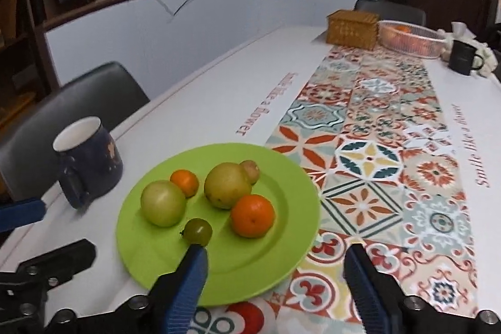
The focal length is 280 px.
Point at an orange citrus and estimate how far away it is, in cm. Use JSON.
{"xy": [253, 212], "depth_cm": 25.2}
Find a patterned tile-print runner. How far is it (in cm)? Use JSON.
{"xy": [364, 128], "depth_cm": 42.3}
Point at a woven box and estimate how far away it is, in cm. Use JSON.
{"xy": [350, 27], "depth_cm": 75.3}
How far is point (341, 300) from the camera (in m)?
0.218
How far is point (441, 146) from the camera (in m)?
0.385
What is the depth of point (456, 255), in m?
0.240
